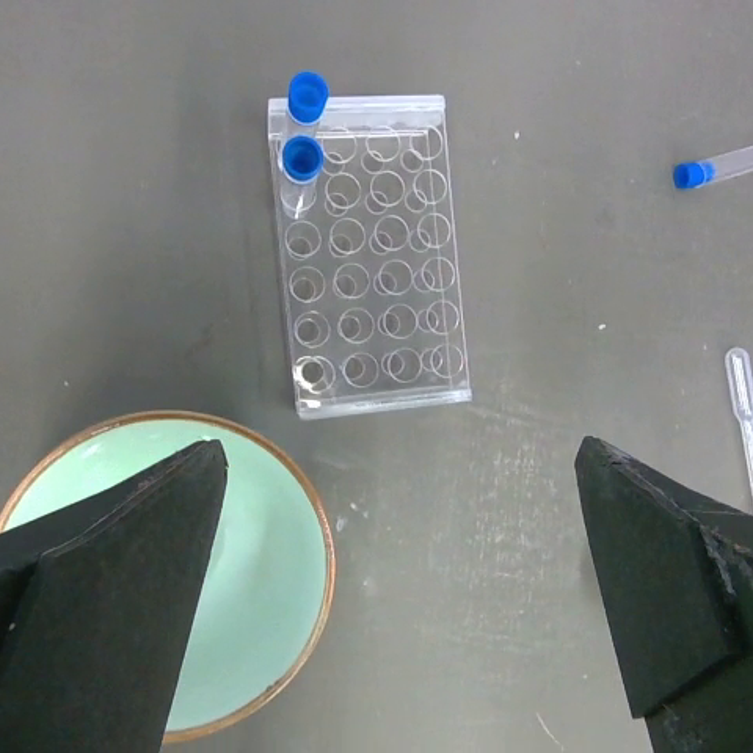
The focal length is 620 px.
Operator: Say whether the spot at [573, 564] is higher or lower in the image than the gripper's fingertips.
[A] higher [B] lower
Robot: [B]
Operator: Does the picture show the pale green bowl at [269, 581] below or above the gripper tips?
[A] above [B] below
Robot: [B]
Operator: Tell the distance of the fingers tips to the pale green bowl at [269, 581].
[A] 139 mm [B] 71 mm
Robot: [A]
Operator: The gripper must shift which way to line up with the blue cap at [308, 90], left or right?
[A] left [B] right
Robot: [A]
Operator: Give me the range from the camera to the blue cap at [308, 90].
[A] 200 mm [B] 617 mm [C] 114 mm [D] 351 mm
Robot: [A]
